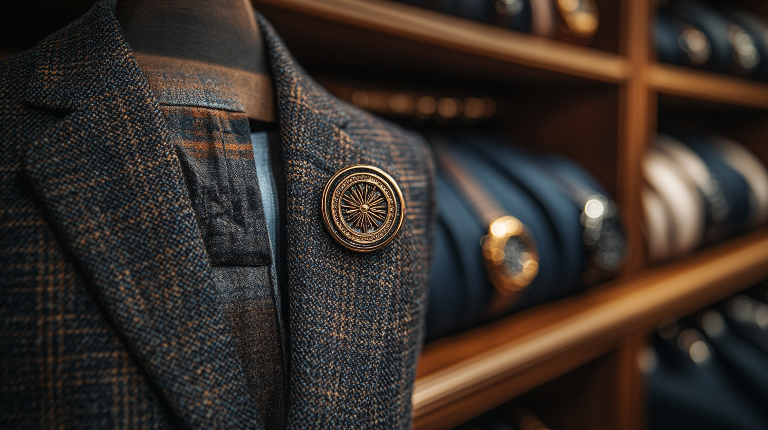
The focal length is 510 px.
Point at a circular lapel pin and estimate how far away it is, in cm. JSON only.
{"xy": [362, 207], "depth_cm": 20.0}
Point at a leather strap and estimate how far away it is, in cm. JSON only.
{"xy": [470, 188], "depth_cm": 32.3}
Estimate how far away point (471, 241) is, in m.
0.300
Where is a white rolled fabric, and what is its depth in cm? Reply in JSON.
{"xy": [677, 201], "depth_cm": 43.0}
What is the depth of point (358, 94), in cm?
35.4
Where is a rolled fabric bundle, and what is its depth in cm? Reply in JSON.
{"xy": [525, 216], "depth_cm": 33.1}
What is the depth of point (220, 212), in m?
0.191
